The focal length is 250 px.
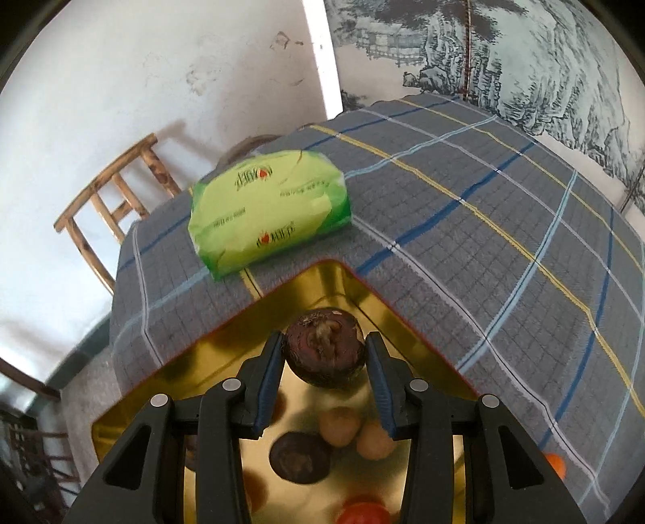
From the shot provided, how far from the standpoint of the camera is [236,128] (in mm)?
733

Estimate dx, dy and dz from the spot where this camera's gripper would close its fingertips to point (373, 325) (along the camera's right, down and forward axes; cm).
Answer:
(3.3, -0.1, 3.4)

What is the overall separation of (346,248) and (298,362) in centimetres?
12.3

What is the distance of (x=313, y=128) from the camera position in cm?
35.8

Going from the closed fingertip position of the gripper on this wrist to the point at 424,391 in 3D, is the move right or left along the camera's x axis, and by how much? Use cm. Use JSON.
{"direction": "right", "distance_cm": 3.3}

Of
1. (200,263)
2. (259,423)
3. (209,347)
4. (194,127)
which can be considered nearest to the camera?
(259,423)

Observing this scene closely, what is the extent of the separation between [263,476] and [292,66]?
1042 mm

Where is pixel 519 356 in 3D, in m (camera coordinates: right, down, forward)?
(0.147, 0.062, 0.134)

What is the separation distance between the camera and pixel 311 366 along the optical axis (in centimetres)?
10.3

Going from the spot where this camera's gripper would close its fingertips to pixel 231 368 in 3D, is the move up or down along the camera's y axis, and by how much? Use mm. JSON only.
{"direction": "down", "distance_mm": 33}

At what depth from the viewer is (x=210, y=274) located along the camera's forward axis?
215mm

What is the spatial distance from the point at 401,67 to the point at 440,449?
0.809 m

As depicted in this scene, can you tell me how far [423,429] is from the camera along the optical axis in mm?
55

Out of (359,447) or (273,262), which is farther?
(273,262)

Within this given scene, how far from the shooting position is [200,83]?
54.3cm

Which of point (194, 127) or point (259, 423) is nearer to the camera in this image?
point (259, 423)

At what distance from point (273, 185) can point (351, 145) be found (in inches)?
7.12

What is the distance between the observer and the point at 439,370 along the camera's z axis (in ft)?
0.365

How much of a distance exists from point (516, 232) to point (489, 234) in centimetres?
3.9

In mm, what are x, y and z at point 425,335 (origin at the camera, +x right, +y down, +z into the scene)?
(71, 43, 158)

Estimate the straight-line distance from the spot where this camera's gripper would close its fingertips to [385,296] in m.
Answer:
0.070

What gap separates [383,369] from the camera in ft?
0.288

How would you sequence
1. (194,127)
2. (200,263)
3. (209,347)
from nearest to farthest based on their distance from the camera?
1. (209,347)
2. (200,263)
3. (194,127)

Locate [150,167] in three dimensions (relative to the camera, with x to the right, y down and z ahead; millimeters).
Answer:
(-475, -292, 519)

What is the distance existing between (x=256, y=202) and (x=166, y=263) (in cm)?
14.1

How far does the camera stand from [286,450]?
0.111m

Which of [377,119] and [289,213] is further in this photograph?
[377,119]
